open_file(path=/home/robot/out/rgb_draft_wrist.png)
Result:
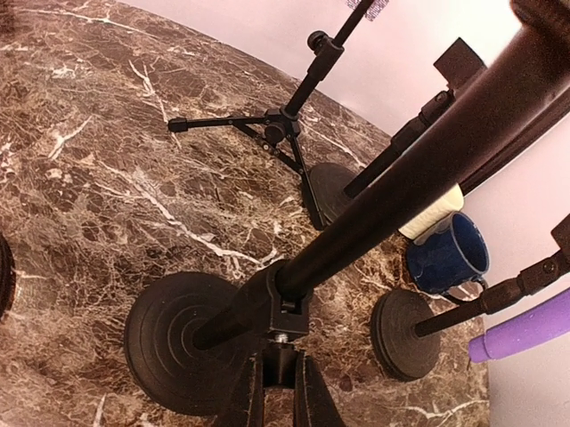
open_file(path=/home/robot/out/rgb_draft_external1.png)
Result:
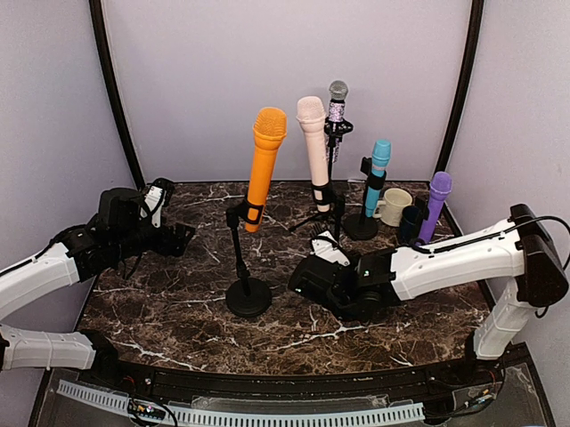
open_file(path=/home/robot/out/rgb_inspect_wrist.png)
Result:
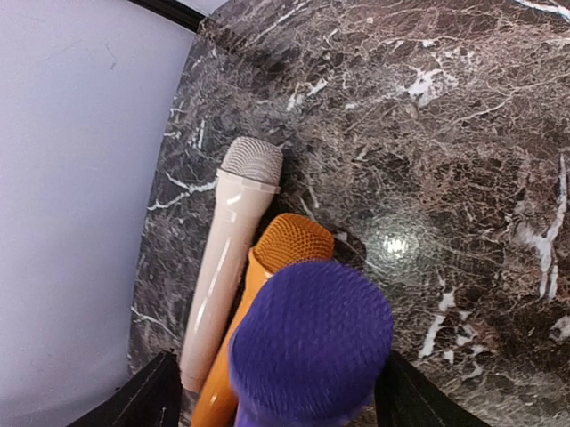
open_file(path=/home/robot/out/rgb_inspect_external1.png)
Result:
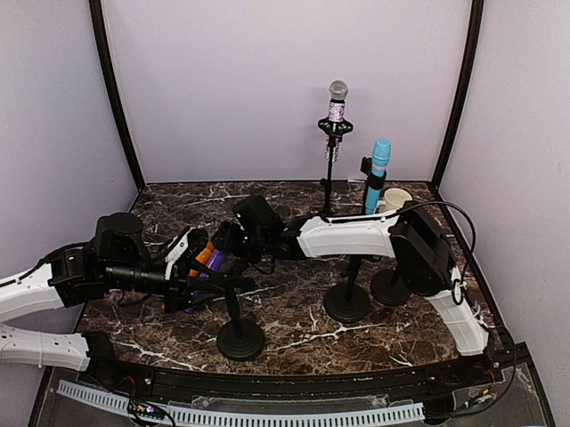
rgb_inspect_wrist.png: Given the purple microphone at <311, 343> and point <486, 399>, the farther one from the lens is point <486, 399>.
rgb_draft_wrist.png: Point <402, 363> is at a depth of 10.7 inches.
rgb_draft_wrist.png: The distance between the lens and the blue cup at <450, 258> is 12.4 inches.
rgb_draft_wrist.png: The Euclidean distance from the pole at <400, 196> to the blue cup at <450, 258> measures 12.5 inches.
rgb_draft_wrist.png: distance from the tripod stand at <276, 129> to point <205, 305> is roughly 7.2 inches
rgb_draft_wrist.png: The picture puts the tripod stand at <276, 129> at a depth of 11.9 inches.
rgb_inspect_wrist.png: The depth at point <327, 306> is 3.5 inches.
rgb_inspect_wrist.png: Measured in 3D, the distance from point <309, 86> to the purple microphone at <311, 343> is 8.3 inches.
